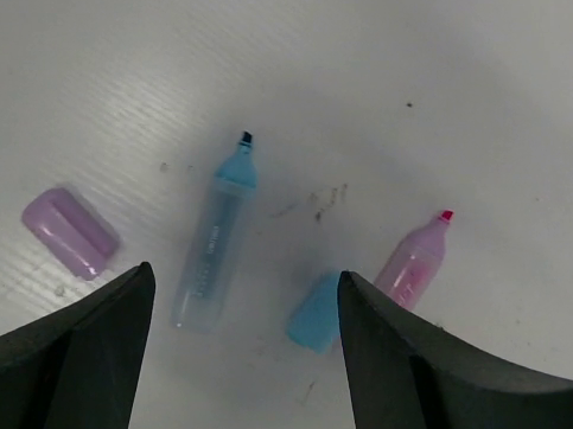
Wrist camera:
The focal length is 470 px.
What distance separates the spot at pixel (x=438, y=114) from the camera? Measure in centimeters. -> 25.0 centimetres
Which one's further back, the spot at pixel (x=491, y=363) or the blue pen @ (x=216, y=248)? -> the blue pen @ (x=216, y=248)
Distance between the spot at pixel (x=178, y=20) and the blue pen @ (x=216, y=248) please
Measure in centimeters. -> 11.3 centimetres
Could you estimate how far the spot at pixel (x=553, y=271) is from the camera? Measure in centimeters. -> 27.5 centimetres
